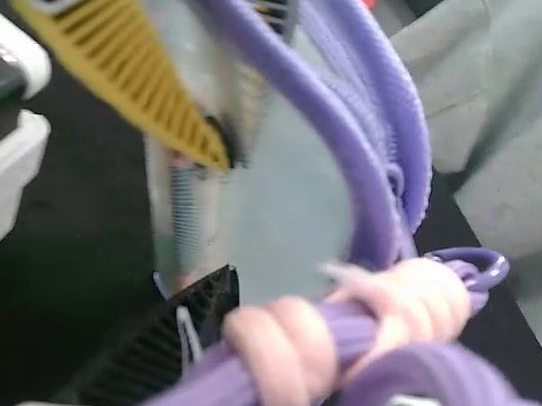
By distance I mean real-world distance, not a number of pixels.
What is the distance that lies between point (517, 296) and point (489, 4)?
1.445 feet

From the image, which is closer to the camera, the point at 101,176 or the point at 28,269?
the point at 28,269

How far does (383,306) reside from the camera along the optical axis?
8.9 centimetres

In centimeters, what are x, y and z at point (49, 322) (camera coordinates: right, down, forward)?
(-11.4, 6.1, 23.5)

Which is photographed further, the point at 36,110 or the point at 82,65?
the point at 36,110

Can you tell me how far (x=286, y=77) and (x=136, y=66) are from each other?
0.128 ft

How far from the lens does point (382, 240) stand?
0.432 feet

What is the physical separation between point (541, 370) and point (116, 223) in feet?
1.365

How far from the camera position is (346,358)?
3.18 inches

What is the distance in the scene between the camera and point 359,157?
0.123 metres

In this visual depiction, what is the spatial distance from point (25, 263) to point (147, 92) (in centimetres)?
17.3

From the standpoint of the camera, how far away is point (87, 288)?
255mm

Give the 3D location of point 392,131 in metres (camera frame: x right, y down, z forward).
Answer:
(0.038, -0.022, 0.142)

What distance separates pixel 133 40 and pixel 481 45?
678 millimetres

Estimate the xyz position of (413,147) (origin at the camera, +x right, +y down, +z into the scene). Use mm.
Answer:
(44, -17, 141)

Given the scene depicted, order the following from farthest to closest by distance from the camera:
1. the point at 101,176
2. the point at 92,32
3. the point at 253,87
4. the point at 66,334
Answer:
the point at 101,176 > the point at 66,334 > the point at 253,87 > the point at 92,32

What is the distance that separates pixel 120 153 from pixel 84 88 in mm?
63

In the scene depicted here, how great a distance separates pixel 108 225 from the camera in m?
0.286

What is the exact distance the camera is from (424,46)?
2.315ft

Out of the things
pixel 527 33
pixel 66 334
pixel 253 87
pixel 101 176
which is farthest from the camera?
pixel 527 33

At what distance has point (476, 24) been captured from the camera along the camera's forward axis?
665 mm

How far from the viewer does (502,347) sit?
0.427m

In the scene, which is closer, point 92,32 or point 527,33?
point 92,32
